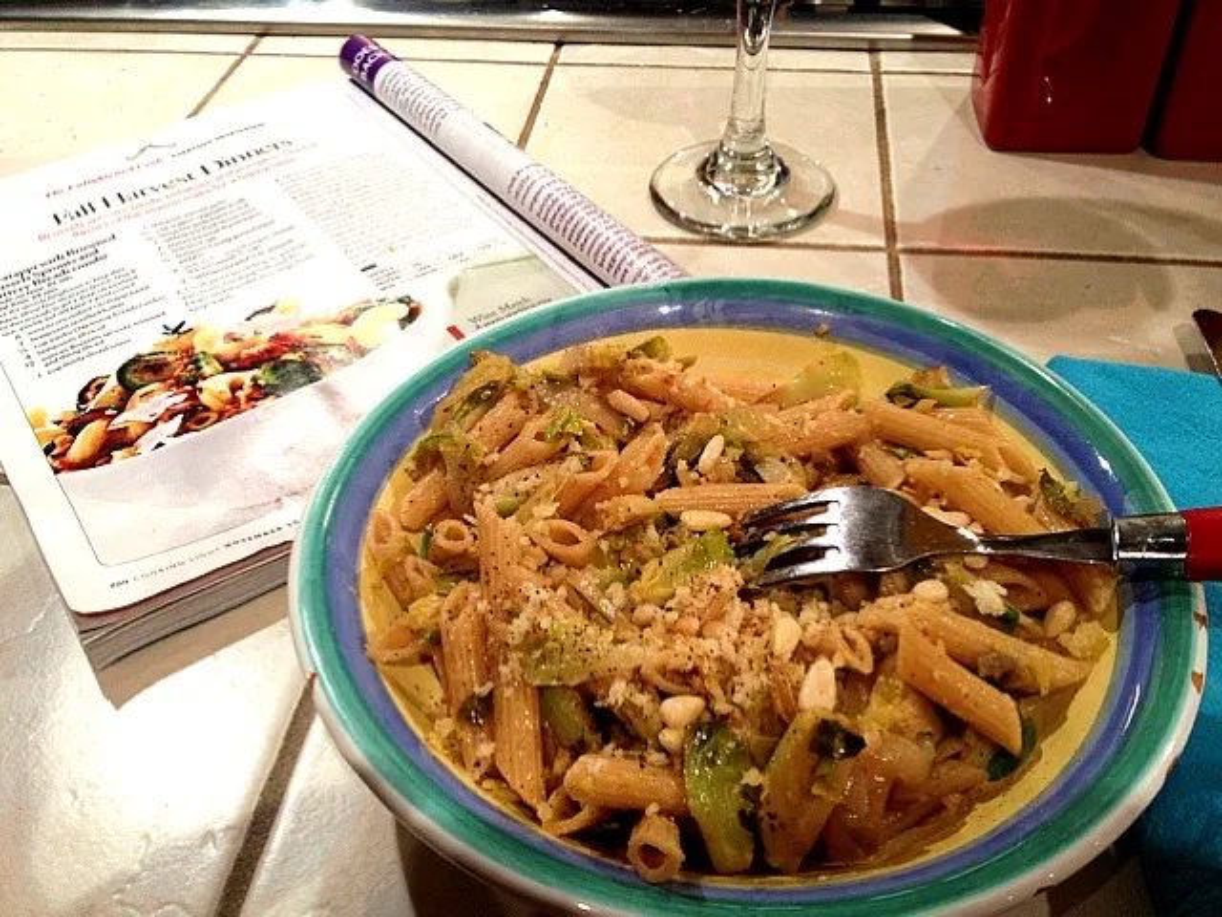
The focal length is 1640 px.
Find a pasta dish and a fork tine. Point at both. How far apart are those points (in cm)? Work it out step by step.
Pasta dish: at (673, 627), depth: about 41.7 cm
Fork tine: at (778, 532), depth: about 43.5 cm
Offset in the image plane: about 3.7 cm
Depth offset = 43.5 - 41.7 = 1.8 cm
Distance = sqrt(offset in the image plane^2 + depth offset^2) = sqrt(3.7^2 + 1.8^2) = 4.1 cm
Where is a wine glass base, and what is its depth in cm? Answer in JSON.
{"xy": [741, 209], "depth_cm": 63.3}
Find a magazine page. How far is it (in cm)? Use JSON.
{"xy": [508, 169], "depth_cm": 61.8}
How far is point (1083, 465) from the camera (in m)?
0.44
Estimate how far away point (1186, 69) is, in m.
0.63
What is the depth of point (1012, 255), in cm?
61.1
